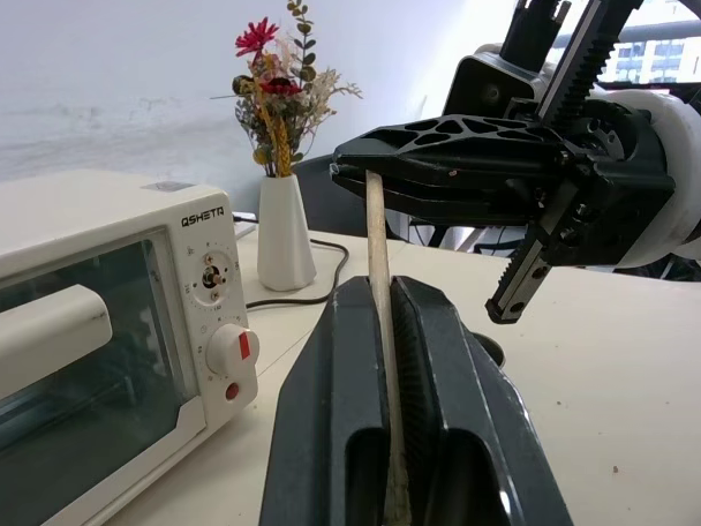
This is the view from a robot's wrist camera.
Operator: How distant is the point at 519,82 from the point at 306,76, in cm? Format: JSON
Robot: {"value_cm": 42.6}
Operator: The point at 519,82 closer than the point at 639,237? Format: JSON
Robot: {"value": false}
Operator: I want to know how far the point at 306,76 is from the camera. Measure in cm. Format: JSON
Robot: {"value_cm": 55.3}
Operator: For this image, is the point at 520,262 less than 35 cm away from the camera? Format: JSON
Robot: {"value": true}
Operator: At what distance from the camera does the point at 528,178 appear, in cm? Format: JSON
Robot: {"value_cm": 14.3}
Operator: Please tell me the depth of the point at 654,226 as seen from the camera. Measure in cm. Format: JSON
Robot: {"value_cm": 14.3}
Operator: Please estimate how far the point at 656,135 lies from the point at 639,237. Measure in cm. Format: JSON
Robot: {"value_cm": 3.2}
